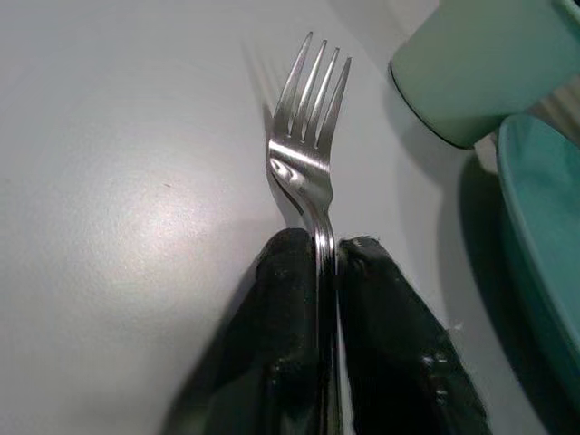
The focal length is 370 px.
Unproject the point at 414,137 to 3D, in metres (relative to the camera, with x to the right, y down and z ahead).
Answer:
(0.063, -0.042, 0.191)

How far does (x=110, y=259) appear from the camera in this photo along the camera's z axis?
8.8cm

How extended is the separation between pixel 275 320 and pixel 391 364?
2.1cm

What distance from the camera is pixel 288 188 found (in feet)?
0.393

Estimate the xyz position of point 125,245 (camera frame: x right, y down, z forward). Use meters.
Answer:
(-0.042, 0.007, 0.092)

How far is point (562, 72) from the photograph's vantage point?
0.168 m

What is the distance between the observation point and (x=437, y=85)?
0.196 meters

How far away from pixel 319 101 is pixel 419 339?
0.107 meters

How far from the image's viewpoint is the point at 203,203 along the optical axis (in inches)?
4.26

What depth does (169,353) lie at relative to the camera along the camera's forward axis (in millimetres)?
85

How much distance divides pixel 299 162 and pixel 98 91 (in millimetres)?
65

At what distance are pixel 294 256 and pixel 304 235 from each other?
0.049 ft

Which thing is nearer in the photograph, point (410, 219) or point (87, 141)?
point (87, 141)

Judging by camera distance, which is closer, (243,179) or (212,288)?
(212,288)

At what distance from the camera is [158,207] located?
10.0 cm

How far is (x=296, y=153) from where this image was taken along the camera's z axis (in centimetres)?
12.8

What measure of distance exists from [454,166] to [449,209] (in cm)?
3.6

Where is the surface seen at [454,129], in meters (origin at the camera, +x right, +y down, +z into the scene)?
(0.088, -0.049, 0.201)

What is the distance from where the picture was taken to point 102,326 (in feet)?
0.266

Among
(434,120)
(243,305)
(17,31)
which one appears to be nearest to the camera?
(243,305)

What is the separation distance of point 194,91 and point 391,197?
0.087 m

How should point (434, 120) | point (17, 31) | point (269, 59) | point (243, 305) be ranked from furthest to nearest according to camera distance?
1. point (434, 120)
2. point (269, 59)
3. point (17, 31)
4. point (243, 305)

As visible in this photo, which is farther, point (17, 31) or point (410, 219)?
point (410, 219)
